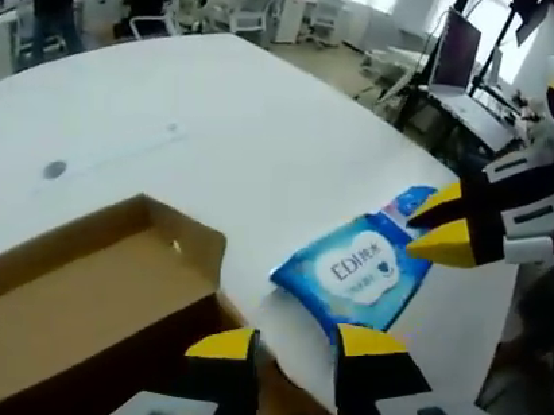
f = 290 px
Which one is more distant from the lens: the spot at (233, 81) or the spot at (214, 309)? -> the spot at (233, 81)
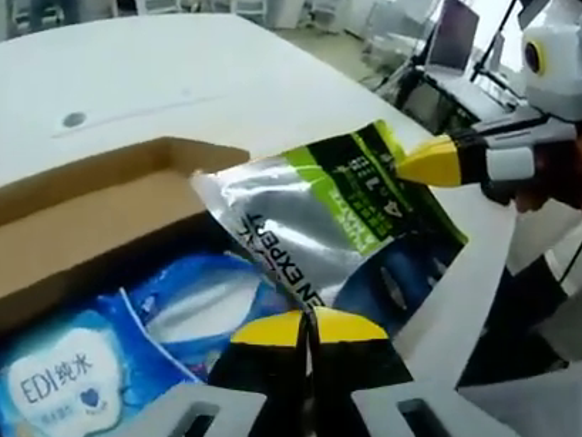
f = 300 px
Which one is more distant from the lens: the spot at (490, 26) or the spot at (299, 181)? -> the spot at (490, 26)
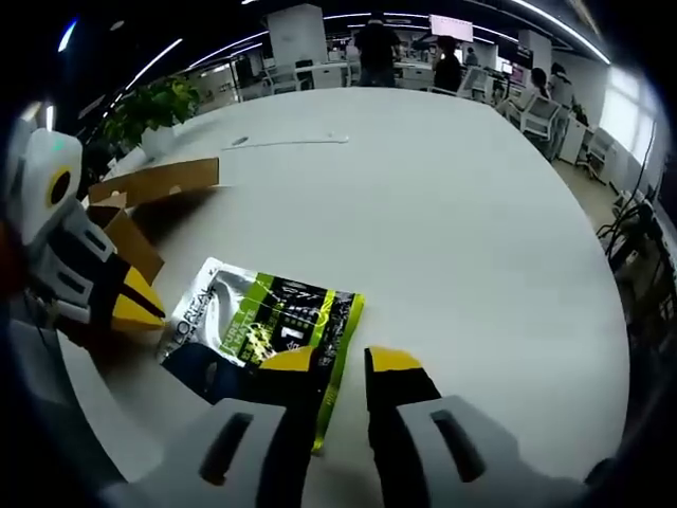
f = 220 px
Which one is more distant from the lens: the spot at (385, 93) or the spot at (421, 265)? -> the spot at (385, 93)
